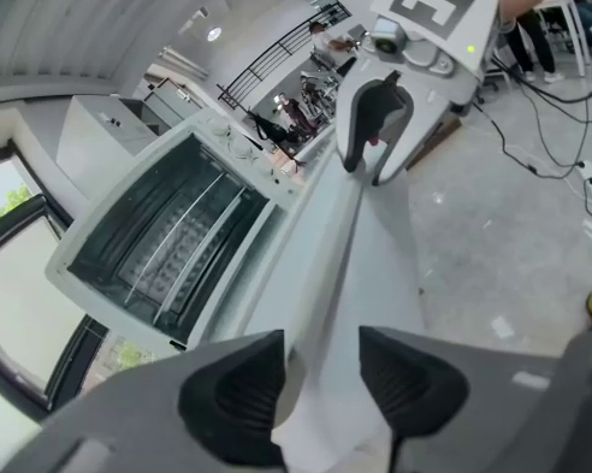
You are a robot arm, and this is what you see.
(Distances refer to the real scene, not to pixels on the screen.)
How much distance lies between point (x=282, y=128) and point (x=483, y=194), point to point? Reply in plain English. The distance of point (x=282, y=128) from point (x=483, y=194) is about 2147 mm.
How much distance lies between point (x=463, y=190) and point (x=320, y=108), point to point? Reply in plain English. The distance of point (x=463, y=190) from point (x=320, y=108) is about 4779 mm.
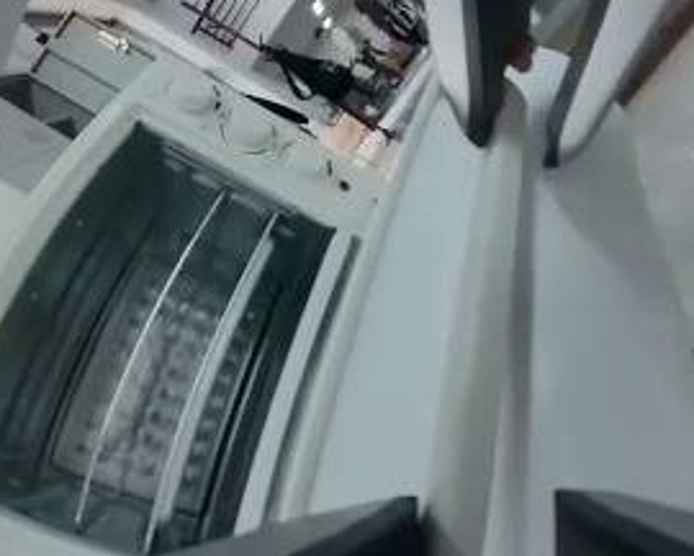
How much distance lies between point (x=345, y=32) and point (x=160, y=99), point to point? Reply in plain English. The distance of point (x=345, y=32) from point (x=160, y=99) is about 6105 mm.
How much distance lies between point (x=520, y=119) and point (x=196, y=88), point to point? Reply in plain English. The distance of point (x=520, y=119) from point (x=196, y=88) is about 305 mm.
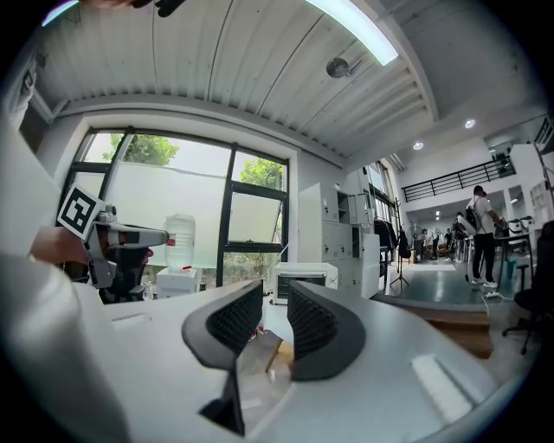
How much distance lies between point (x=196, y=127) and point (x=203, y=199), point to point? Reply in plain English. The distance of point (x=196, y=127) from point (x=203, y=199) is about 990 mm.
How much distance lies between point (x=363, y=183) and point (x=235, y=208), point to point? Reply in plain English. The distance of point (x=363, y=183) from point (x=235, y=208) is about 2938 mm.
